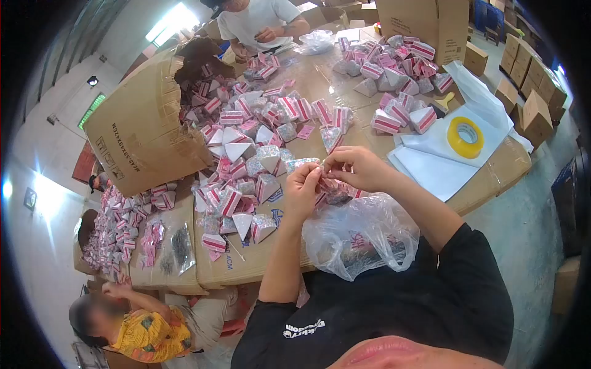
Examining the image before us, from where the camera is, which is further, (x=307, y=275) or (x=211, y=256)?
(x=307, y=275)

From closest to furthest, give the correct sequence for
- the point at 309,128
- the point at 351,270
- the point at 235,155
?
1. the point at 351,270
2. the point at 235,155
3. the point at 309,128

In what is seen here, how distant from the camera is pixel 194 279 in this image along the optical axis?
0.63m

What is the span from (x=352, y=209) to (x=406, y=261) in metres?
0.16

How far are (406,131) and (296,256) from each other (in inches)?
19.98

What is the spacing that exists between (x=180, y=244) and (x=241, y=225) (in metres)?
0.39

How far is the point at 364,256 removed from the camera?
0.41 metres

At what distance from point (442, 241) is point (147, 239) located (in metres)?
1.24

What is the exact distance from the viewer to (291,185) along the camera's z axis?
366 millimetres

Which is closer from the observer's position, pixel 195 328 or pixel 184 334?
pixel 184 334

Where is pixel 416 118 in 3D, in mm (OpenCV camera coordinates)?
(348, -230, 456)

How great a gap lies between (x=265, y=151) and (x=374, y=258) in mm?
424

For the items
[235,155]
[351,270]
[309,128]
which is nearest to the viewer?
[351,270]

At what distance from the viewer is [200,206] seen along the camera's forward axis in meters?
0.65

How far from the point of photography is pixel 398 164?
0.49 m

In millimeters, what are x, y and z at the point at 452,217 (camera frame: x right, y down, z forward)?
(315, 45, 294)

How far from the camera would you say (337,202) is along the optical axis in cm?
50.4

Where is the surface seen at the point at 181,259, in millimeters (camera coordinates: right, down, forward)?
(-510, 276, 671)

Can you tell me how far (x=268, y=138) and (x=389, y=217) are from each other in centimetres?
44.2

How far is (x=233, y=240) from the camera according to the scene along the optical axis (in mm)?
623

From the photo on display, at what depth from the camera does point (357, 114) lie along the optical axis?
61.1 centimetres

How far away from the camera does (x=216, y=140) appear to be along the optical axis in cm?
59.4
